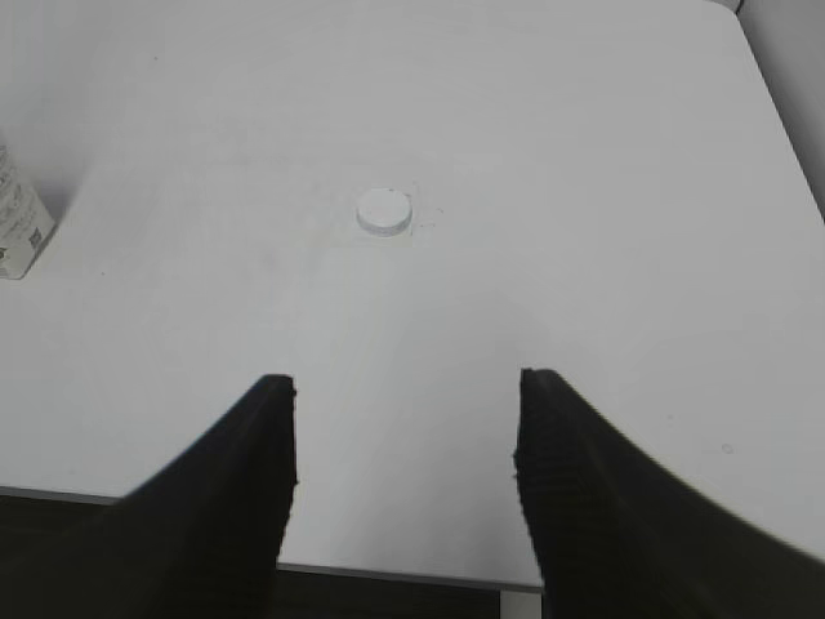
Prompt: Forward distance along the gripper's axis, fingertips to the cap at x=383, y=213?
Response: Still 32.9cm.

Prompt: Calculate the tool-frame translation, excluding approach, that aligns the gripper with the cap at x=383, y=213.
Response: It's 1.2cm left and 6.5cm down.

